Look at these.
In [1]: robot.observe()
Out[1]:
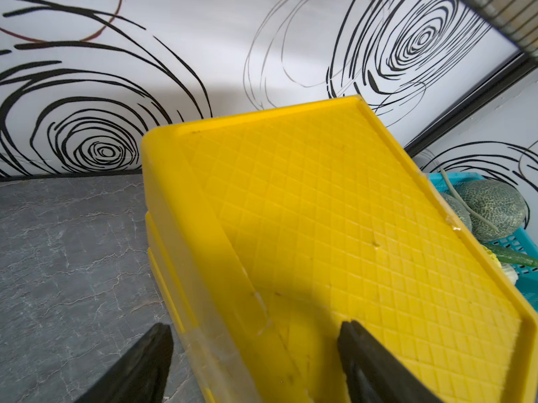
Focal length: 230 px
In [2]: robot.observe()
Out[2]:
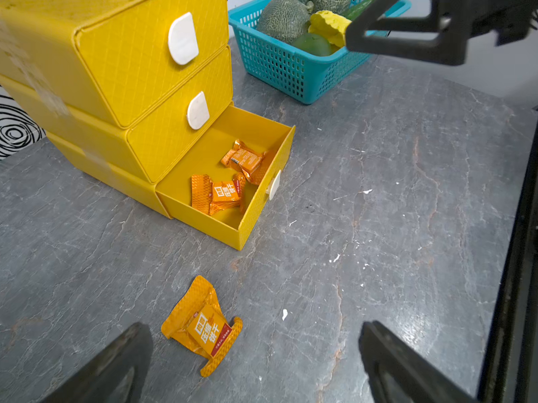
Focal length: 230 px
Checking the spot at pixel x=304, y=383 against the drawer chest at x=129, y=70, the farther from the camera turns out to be the spot at pixel x=304, y=383.
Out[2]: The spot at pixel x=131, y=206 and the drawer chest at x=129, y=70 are 21 cm apart.
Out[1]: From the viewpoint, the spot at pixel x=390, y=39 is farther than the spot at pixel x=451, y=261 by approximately 20 cm.
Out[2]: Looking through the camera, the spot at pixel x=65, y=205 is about 32 cm away.
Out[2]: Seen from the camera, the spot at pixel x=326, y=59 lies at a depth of 37 cm.
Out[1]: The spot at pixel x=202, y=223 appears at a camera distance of 9 cm.
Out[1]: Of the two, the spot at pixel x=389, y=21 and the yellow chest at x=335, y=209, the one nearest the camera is the yellow chest at x=335, y=209.
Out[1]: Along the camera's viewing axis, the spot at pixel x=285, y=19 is 26 cm out.
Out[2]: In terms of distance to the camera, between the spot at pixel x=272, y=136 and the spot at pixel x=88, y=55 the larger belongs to the spot at pixel x=272, y=136.
